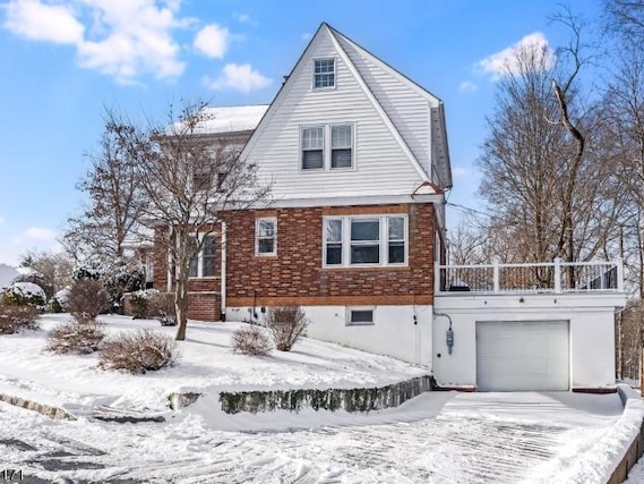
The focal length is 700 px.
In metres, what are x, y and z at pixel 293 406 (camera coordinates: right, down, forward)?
(-0.46, 2.69, 11.40)

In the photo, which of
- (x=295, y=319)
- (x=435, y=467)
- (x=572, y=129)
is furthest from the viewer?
(x=572, y=129)

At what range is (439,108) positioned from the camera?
19138mm

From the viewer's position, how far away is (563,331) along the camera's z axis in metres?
17.9

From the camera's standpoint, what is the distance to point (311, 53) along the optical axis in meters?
19.4

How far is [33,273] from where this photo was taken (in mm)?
23008

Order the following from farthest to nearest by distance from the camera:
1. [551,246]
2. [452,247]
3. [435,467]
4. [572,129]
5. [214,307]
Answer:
[452,247]
[551,246]
[572,129]
[214,307]
[435,467]

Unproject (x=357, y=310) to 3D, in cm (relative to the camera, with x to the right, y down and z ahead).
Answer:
(92, 178, 1823)

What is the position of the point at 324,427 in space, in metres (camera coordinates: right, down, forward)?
(0.04, 2.89, 10.85)

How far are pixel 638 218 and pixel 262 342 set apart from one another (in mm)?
21436

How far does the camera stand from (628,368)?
197 feet

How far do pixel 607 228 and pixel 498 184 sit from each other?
15.7 ft

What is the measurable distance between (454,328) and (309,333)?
149 inches

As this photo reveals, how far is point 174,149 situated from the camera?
51.6 feet

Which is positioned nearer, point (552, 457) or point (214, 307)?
point (552, 457)

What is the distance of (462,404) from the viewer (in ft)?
48.1

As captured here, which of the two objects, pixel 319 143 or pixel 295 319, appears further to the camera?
pixel 319 143

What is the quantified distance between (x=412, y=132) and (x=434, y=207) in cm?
225

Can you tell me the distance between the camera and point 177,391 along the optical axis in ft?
34.0

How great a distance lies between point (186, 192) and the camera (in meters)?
15.6

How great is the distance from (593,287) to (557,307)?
1814mm

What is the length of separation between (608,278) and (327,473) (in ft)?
43.1

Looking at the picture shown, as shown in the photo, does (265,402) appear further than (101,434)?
Yes
